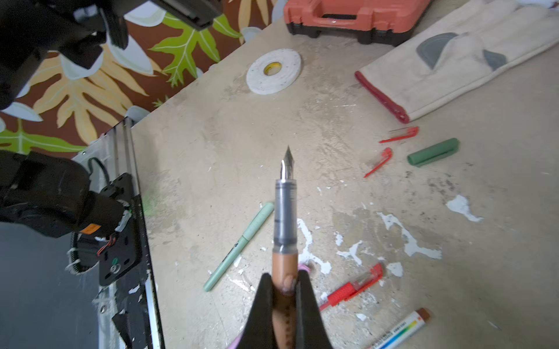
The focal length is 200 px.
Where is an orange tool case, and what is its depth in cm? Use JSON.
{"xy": [381, 21], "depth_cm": 33.1}
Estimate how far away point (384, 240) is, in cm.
22.4
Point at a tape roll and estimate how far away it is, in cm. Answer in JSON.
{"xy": [268, 80], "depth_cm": 40.5}
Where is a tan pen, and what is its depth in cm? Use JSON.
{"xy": [286, 255], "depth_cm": 8.4}
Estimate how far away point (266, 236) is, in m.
0.269
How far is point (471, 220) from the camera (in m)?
0.208
